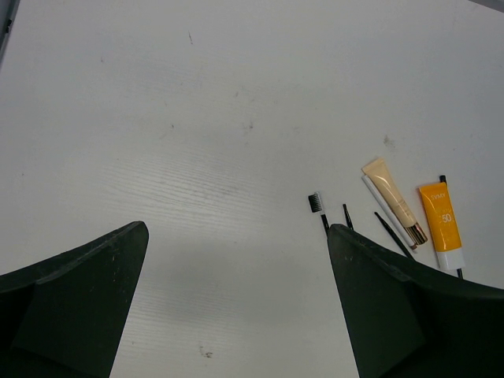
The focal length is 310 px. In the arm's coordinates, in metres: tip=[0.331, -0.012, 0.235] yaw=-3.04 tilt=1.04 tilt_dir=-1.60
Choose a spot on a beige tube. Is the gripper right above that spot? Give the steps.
Beige tube: at (391, 198)
Going straight down, the gripper lands at: (203, 233)
Error right in the image ≈ 0.240 m
Error up in the image ≈ 0.047 m
Image right, in the arm's axes = (cos(yaw), sin(yaw)) = (cos(-3.04), sin(-3.04)) = (-0.995, -0.101)
Image up, in the arm's axes = (-sin(yaw), cos(yaw)) = (0.101, -0.995)
Move = error right * image right + error up * image up = 0.240 * (-0.995, -0.101) + 0.047 * (0.101, -0.995) = (-0.234, -0.071) m
New position = tip + move = (0.331, -0.012) + (-0.234, -0.071) = (0.097, -0.083) m
Distance to move = sqrt((-0.234)^2 + (-0.071)^2) = 0.245 m
Lined up (within 0.02 m)? 0.245 >= 0.02, so no
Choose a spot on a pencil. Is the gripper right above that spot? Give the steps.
Pencil: at (390, 231)
Going straight down, the gripper lands at: (203, 233)
Error right in the image ≈ 0.242 m
Error up in the image ≈ 0.005 m
Image right, in the arm's axes = (cos(yaw), sin(yaw)) = (cos(-3.04), sin(-3.04)) = (-0.995, -0.101)
Image up, in the arm's axes = (-sin(yaw), cos(yaw)) = (0.101, -0.995)
Move = error right * image right + error up * image up = 0.242 * (-0.995, -0.101) + 0.005 * (0.101, -0.995) = (-0.240, -0.029) m
New position = tip + move = (0.331, -0.012) + (-0.240, -0.029) = (0.091, -0.041) m
Distance to move = sqrt((-0.240)^2 + (-0.029)^2) = 0.242 m
Lined up (within 0.02 m)? 0.242 >= 0.02, so no
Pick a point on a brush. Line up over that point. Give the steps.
Brush: at (316, 202)
Going straight down, the gripper lands at: (203, 233)
Error right in the image ≈ 0.139 m
Error up in the image ≈ 0.039 m
Image right, in the arm's axes = (cos(yaw), sin(yaw)) = (cos(-3.04), sin(-3.04)) = (-0.995, -0.101)
Image up, in the arm's axes = (-sin(yaw), cos(yaw)) = (0.101, -0.995)
Move = error right * image right + error up * image up = 0.139 * (-0.995, -0.101) + 0.039 * (0.101, -0.995) = (-0.134, -0.053) m
New position = tip + move = (0.331, -0.012) + (-0.134, -0.053) = (0.197, -0.065) m
Distance to move = sqrt((-0.134)^2 + (-0.053)^2) = 0.144 m
Lined up to begin with (within 0.02 m)? 0.144 >= 0.02, so no
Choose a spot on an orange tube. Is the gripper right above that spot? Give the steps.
Orange tube: at (443, 220)
Going straight down, the gripper lands at: (203, 233)
Error right in the image ≈ 0.314 m
Error up in the image ≈ 0.019 m
Image right, in the arm's axes = (cos(yaw), sin(yaw)) = (cos(-3.04), sin(-3.04)) = (-0.995, -0.101)
Image up, in the arm's axes = (-sin(yaw), cos(yaw)) = (0.101, -0.995)
Move = error right * image right + error up * image up = 0.314 * (-0.995, -0.101) + 0.019 * (0.101, -0.995) = (-0.311, -0.051) m
New position = tip + move = (0.331, -0.012) + (-0.311, -0.051) = (0.020, -0.063) m
Distance to move = sqrt((-0.311)^2 + (-0.051)^2) = 0.315 m
Lined up (within 0.02 m)? 0.315 >= 0.02, so no
